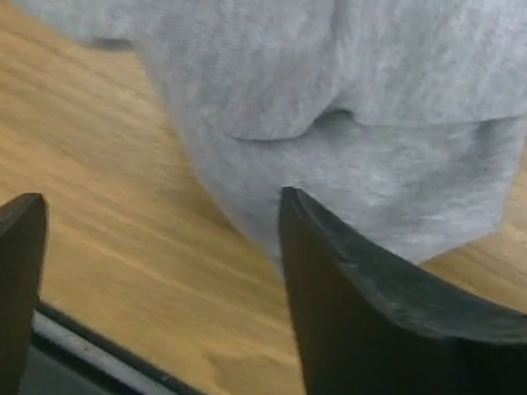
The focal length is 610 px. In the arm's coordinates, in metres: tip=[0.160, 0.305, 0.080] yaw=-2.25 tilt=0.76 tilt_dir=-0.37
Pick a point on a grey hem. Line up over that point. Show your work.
Grey hem: pixel (365, 170)
Where the gripper would land: (213, 161)
Gap right in the image ≈ 0.047 m
Gap up in the image ≈ -0.001 m
Image right, in the arm's axes = (cos(yaw), sin(yaw)) = (cos(-2.25), sin(-2.25)) = (-0.628, -0.778)
Image up, in the arm's axes = (-sin(yaw), cos(yaw)) = (0.778, -0.628)
Move = gap right × image right + gap up × image up = 0.047 × (-0.628, -0.778) + (-0.001) × (0.778, -0.628) = (-0.030, -0.036) m
New position = tip + move = (0.160, 0.305) + (-0.030, -0.036) = (0.130, 0.269) m
Distance to move = √((-0.030)² + (-0.036)²) = 0.047 m
Lined up before the move (within 0.02 m)? 0.047 ≥ 0.02, so no
